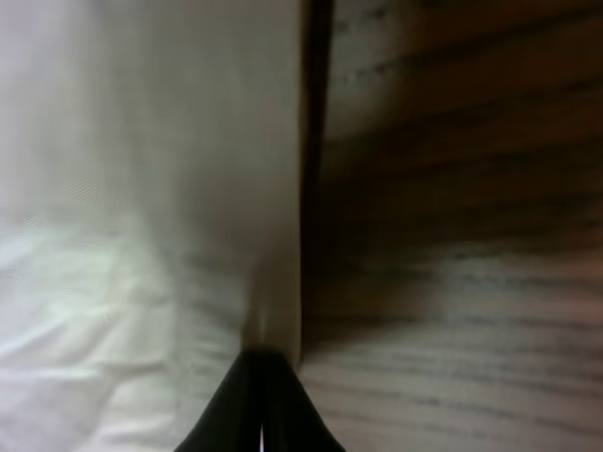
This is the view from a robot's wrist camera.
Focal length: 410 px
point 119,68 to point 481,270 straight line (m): 0.08
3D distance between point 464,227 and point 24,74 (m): 0.09
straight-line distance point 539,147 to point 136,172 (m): 0.07
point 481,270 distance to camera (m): 0.08
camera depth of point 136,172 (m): 0.08
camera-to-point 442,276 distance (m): 0.08
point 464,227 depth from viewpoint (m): 0.07
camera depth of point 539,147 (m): 0.06
